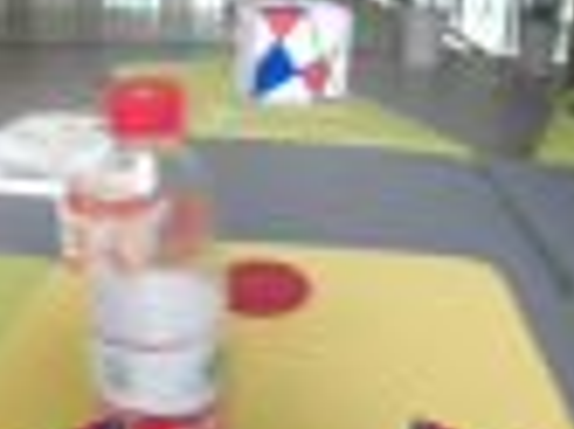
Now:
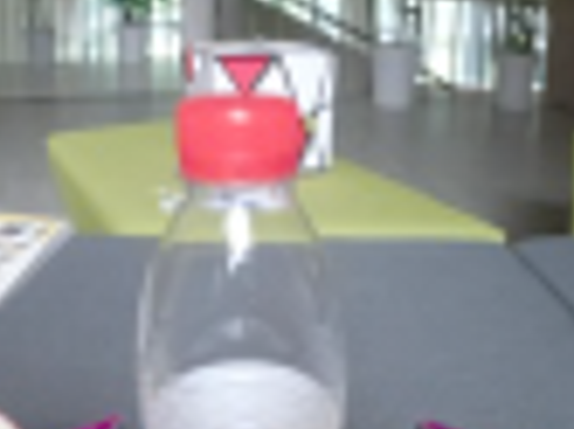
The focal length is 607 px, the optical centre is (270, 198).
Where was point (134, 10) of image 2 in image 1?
out of view
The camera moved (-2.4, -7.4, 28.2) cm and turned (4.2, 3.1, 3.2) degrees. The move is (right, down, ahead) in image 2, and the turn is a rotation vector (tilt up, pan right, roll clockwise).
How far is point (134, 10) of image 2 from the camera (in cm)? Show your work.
In image 1: out of view, so can't triangulate
Depth by eye: about 573.5 cm
